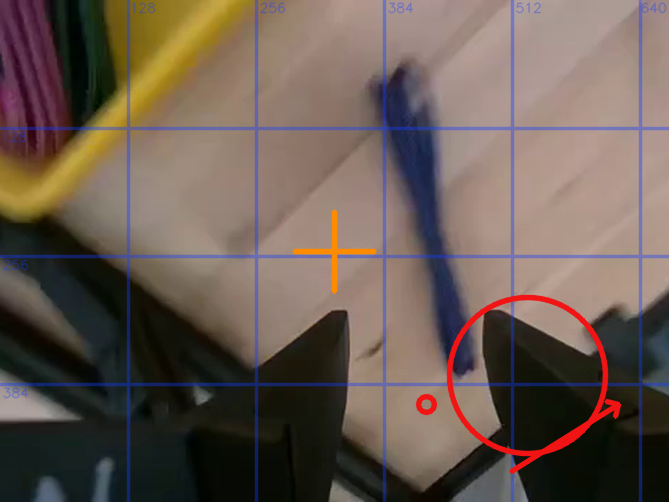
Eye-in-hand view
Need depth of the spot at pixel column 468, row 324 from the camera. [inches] 10 inches.
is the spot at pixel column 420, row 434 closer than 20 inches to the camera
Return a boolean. True
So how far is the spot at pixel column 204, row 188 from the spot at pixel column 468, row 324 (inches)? 6 inches.
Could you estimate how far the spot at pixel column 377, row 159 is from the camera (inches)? 9 inches.
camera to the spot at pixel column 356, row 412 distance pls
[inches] 11 inches.
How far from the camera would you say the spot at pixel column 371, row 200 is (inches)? 9 inches.
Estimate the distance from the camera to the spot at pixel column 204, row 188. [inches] 9 inches.
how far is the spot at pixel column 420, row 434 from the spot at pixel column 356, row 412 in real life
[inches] 2 inches.
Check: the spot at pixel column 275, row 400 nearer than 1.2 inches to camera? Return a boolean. False
